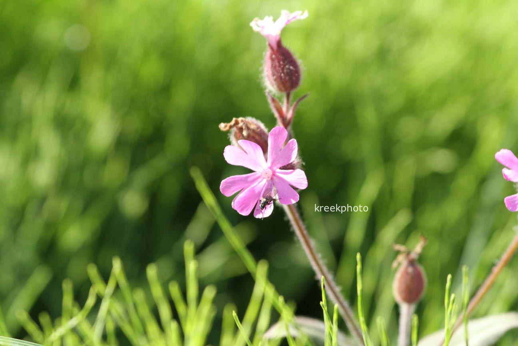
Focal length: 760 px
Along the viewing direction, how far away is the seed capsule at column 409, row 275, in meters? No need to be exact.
0.21 m
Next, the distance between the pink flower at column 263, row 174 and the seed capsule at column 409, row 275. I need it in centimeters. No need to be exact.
6 cm
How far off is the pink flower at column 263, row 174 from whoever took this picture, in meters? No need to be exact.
0.18 m
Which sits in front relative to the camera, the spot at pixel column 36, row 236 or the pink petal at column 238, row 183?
the pink petal at column 238, row 183
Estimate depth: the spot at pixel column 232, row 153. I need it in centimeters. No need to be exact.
17 cm
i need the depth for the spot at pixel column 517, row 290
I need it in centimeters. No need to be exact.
27 cm
